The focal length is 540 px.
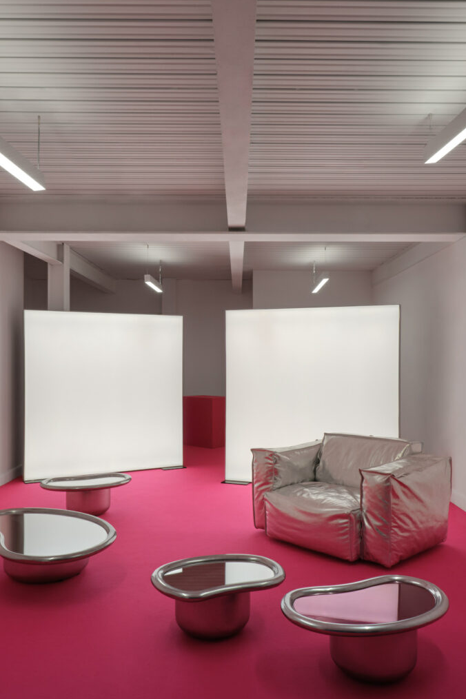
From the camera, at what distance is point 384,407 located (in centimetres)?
671

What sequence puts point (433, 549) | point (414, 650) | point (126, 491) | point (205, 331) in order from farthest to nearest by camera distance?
1. point (205, 331)
2. point (126, 491)
3. point (433, 549)
4. point (414, 650)

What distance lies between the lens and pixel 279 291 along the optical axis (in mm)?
9806

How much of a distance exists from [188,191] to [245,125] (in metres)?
2.18

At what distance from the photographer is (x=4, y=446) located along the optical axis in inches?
274

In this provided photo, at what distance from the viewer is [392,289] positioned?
28.5 feet

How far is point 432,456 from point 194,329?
24.2 ft

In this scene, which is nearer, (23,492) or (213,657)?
(213,657)

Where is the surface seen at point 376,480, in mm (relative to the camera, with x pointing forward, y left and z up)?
(4021, -1077, -990)

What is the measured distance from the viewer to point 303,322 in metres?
7.11

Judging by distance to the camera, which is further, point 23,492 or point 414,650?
point 23,492

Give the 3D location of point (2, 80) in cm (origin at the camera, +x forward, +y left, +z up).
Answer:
(329, 141, 163)

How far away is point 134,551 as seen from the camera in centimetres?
437

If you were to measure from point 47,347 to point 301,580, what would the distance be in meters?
4.75

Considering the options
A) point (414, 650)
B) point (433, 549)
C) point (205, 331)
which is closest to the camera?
point (414, 650)

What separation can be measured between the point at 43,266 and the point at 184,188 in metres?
5.17

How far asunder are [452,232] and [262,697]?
4.74m

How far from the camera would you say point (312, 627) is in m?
2.36

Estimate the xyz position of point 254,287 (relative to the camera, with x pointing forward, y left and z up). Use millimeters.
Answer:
(9710, -379, 1125)

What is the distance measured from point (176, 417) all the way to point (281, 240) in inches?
129

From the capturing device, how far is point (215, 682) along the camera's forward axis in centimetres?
257

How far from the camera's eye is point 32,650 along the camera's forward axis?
288cm

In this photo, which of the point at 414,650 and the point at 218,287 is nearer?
the point at 414,650
